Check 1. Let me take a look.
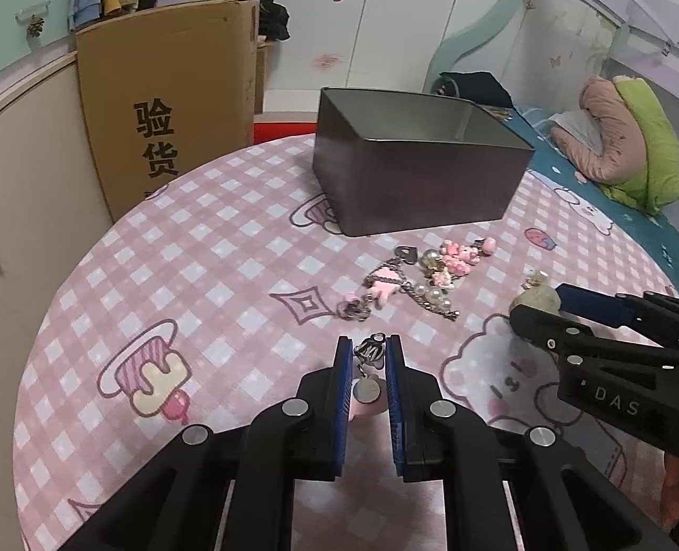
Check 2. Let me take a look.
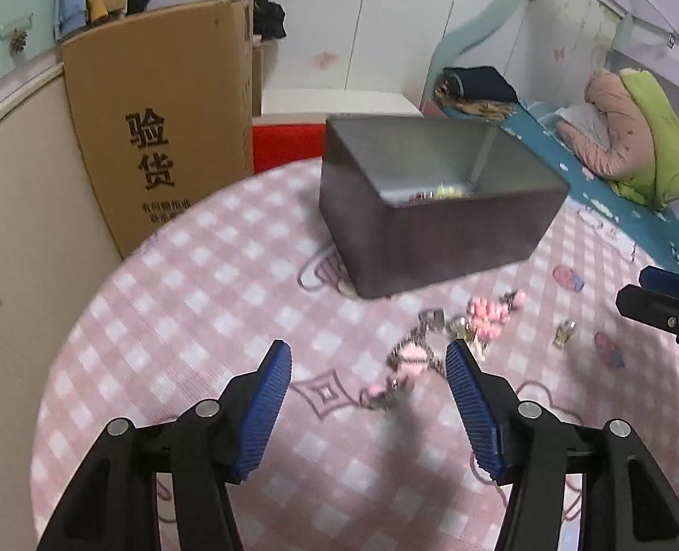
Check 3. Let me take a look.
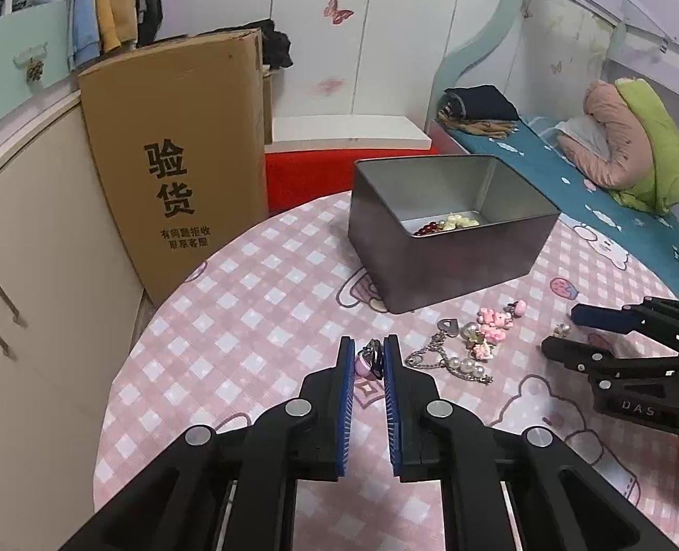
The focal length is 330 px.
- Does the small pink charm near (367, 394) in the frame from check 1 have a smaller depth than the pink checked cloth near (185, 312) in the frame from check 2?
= yes
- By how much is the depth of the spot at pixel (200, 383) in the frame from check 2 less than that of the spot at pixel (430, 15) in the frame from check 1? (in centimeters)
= 93.9
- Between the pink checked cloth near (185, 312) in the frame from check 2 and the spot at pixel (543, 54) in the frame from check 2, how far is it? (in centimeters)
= 193.4
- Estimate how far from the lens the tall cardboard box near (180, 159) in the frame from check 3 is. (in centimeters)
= 70.2
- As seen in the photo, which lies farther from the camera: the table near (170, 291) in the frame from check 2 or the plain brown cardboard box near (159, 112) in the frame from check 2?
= plain brown cardboard box
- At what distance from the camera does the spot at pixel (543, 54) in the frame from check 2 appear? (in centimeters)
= 117.9
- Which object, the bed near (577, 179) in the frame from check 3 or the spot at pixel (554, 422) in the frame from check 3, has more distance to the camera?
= bed near (577, 179) in the frame from check 3
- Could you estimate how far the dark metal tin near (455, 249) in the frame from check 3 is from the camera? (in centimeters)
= 18.9
